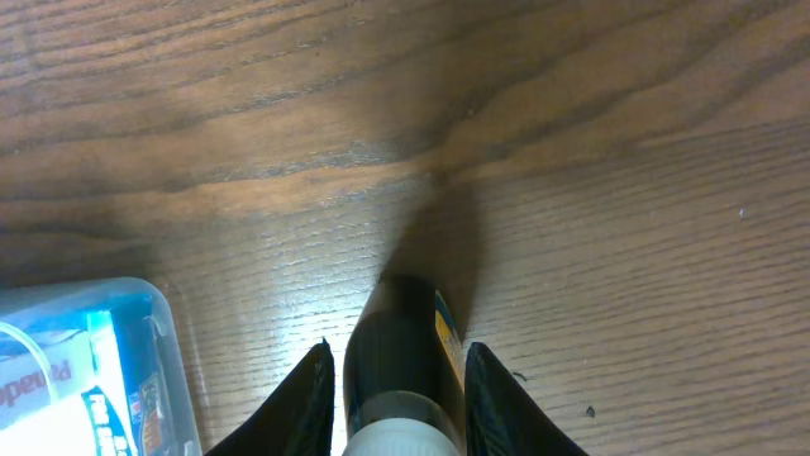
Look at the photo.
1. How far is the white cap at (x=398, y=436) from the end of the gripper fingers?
Distance is 1.6 centimeters.
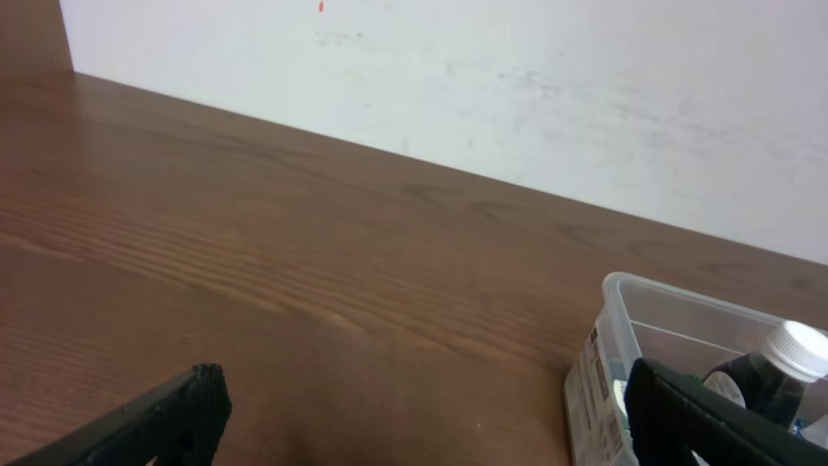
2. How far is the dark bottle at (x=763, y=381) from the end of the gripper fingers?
Distance is 26.1 centimeters.
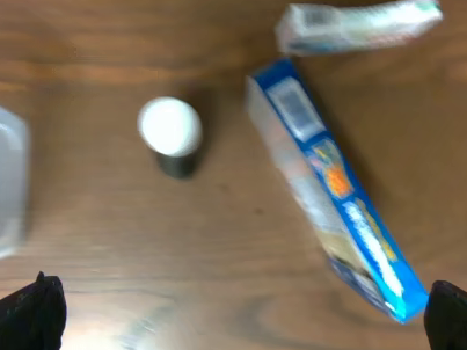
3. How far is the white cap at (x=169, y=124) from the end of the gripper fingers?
Distance is 13.0 centimeters.
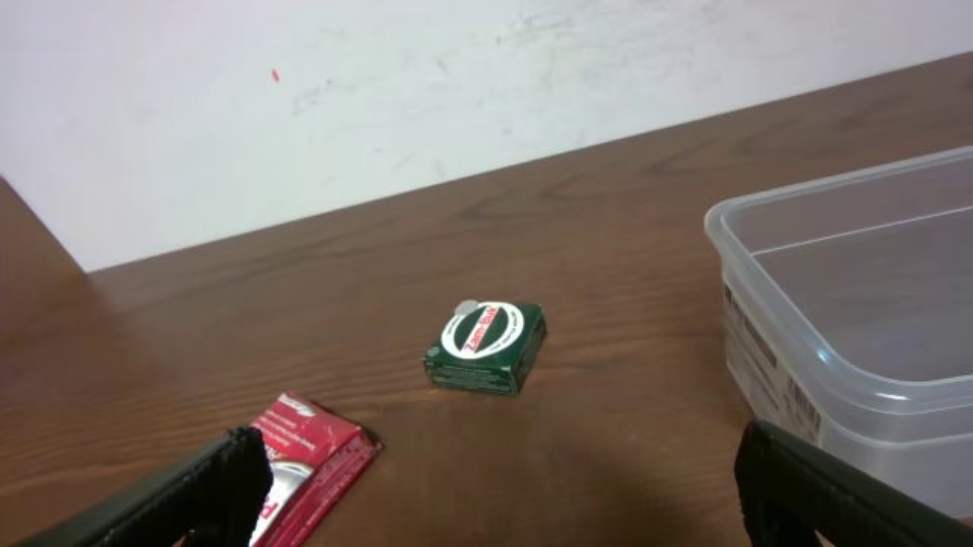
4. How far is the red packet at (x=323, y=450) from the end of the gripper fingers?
Distance is 20.5 centimeters.
